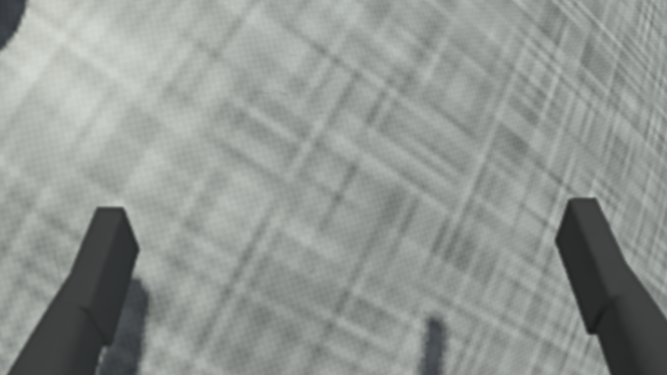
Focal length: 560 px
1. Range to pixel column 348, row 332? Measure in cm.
16.2cm.
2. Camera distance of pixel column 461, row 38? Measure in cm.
Close to 19.0cm.
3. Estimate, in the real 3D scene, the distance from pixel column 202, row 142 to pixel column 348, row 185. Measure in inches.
~1.8in
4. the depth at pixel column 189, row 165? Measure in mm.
Looks like 149mm.
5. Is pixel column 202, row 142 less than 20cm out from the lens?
Yes
